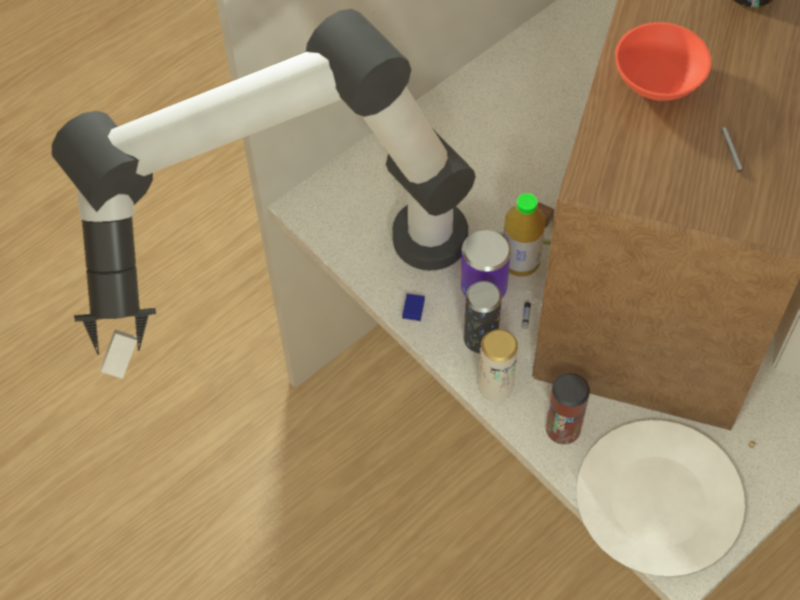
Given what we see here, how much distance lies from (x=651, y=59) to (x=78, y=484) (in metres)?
1.492

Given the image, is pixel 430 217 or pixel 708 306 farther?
pixel 430 217

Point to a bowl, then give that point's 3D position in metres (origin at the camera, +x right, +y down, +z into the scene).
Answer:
[662, 60], at (0.341, -0.311, 1.764)

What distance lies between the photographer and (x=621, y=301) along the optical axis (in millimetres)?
1804

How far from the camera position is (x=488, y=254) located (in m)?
2.046

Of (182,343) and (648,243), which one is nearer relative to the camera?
(648,243)

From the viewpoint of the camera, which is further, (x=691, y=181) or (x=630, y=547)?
(x=630, y=547)

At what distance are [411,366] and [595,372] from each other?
0.858 meters

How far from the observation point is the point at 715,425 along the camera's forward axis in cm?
201.2

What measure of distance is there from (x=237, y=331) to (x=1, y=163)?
719 mm

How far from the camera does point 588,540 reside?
2.604m

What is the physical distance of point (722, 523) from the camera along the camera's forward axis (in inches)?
75.73

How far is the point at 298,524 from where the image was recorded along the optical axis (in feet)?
8.631

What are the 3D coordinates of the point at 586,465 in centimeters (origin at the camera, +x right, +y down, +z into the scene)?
(27.0, 24.0, 196.4)

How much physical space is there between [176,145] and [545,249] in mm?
700

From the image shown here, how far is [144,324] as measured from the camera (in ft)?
6.011

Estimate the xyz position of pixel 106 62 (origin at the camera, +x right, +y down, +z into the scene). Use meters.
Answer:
(-0.700, -0.566, 3.236)

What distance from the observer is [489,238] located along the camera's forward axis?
2.061 m
